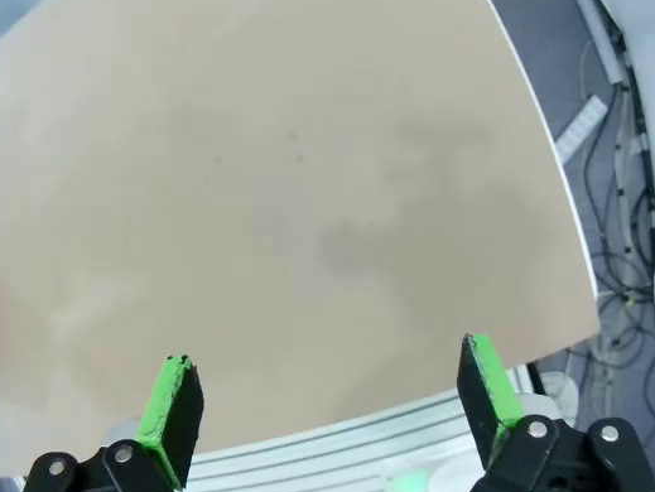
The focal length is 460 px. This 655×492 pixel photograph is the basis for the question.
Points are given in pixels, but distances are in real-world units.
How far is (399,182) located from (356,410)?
233 mm

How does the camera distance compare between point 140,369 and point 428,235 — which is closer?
point 428,235

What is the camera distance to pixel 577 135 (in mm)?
1164

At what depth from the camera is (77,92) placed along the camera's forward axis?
1.482 feet

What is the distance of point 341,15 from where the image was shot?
398 mm

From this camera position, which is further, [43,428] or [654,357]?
[654,357]

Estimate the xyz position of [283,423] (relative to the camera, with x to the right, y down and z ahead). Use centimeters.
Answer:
(-4.7, 19.0, 46.4)

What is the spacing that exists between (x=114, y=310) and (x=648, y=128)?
1384mm

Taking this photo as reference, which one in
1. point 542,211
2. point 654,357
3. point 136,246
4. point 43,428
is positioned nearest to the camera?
point 542,211

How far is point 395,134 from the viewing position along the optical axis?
1.327 ft

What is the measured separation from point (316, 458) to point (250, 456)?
0.272ft

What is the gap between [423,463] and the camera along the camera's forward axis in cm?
50.1

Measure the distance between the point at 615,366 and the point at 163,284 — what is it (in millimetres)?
1376

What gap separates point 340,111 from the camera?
0.41 metres

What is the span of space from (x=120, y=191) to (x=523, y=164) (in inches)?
16.11

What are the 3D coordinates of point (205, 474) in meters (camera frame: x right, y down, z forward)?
(-0.160, 0.304, 0.537)

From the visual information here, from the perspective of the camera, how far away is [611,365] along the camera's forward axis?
122.5cm

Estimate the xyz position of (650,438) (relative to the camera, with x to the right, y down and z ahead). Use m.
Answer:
(1.154, 0.681, 1.230)

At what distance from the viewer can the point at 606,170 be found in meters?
1.16

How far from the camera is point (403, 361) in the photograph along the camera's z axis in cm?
43.1

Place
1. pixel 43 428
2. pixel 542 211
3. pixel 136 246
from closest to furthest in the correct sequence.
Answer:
pixel 542 211, pixel 136 246, pixel 43 428

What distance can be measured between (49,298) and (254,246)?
0.947ft

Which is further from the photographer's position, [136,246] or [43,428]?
[43,428]
